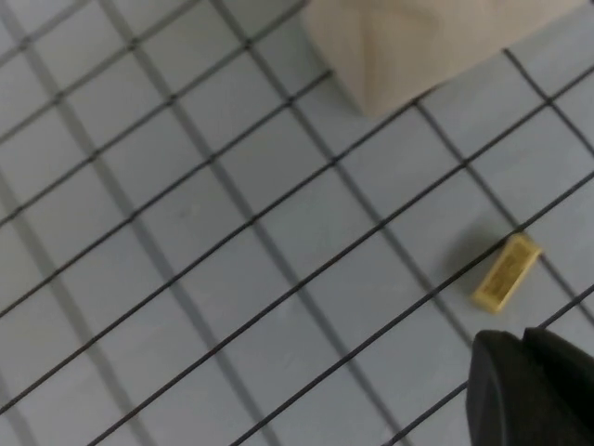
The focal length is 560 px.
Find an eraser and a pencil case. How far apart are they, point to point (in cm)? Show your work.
Eraser: pixel (506, 271), depth ≈ 25.8 cm
Pencil case: pixel (408, 46), depth ≈ 25.3 cm
Difference across the image ≈ 11.1 cm
Depth difference = 25.8 − 25.3 = 0.5 cm
Straight-line distance = √(difference across the image² + depth difference²) = √(11.1² + 0.5²) = 11.1 cm
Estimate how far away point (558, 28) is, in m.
0.294
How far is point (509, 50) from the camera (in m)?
0.296
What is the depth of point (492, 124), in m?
0.291
